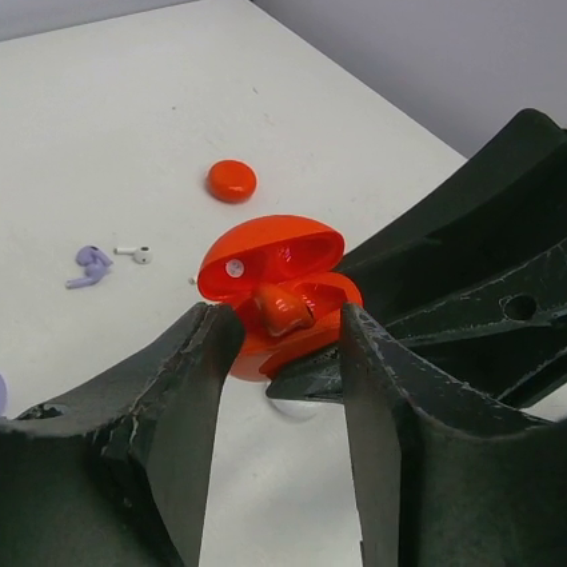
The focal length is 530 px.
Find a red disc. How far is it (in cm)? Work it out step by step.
Location: (232, 180)
Edge pixels: (207, 181), (256, 181)
Size in the image = 256 - 207 = 49 px
True size ≈ 4.8 cm
Distance from the camera = focal length · true size / size in the image = 530 · 4.8 / 49 = 51.9 cm
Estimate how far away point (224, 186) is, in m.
0.506
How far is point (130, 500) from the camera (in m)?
0.063
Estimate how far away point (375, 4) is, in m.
0.713
